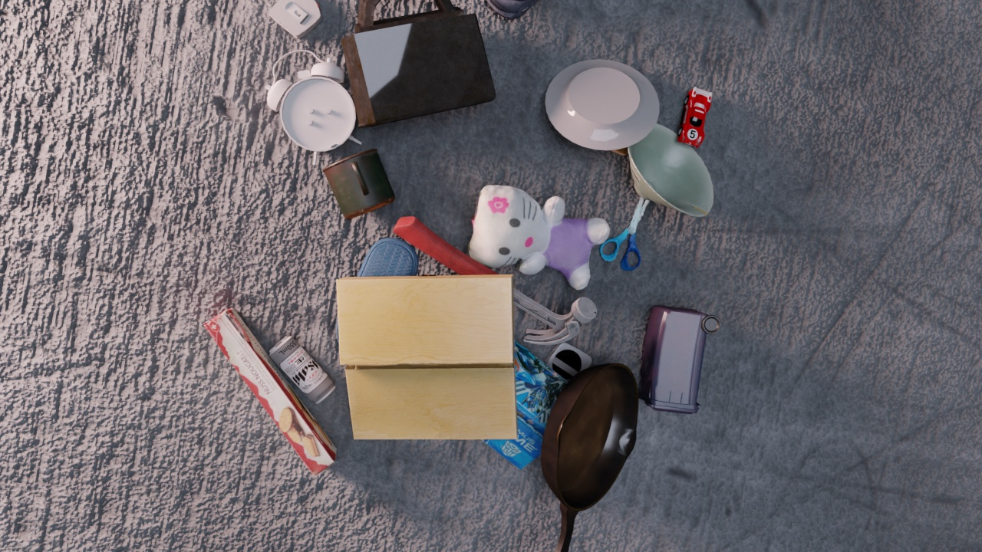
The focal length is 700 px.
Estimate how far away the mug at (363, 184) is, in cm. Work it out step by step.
Edge pixels: (348, 157), (371, 211)
Real size ≈ 8.6 cm
Size in the image = √((371 - 348)² + (211 - 157)²) = 59 px
Depth = focal length · real size / size in the image = 700 · 8.6 / 59 = 102.0 cm
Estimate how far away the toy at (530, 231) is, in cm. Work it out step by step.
Edge pixels: (476, 206), (607, 239)
Real size ≈ 20.4 cm
Size in the image = √((607 - 476)² + (239 - 206)²) = 135 px
Depth = focal length · real size / size in the image = 700 · 20.4 / 135 = 105.8 cm
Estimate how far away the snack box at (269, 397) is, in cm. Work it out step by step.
Edge pixels: (217, 314), (328, 467)
Real size ≈ 27.9 cm
Size in the image = √((328 - 217)² + (467 - 314)²) = 189 px
Depth = focal length · real size / size in the image = 700 · 27.9 / 189 = 103.3 cm
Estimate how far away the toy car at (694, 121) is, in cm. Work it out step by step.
Edge pixels: (701, 89), (689, 145)
Real size ≈ 9.1 cm
Size in the image = √((701 - 689)² + (145 - 89)²) = 57 px
Depth = focal length · real size / size in the image = 700 · 9.1 / 57 = 111.8 cm
